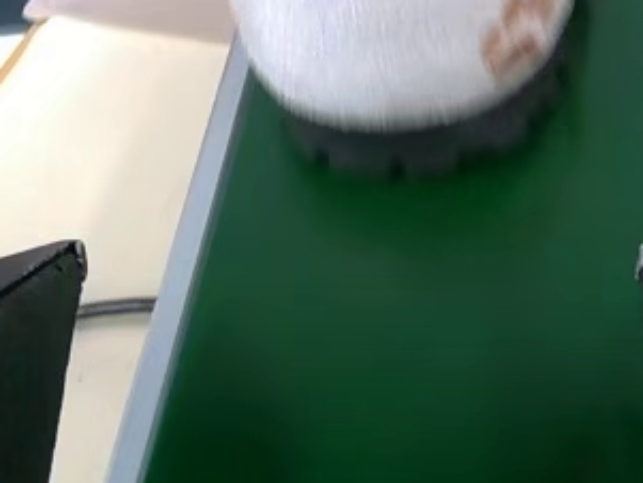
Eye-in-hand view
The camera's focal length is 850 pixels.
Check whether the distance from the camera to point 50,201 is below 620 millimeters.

Yes.

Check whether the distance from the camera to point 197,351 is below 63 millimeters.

No.

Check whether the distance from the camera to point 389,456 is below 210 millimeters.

Yes.

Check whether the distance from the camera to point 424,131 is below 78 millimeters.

No.

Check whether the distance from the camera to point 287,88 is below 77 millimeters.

No.

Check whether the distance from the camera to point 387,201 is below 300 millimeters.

Yes.

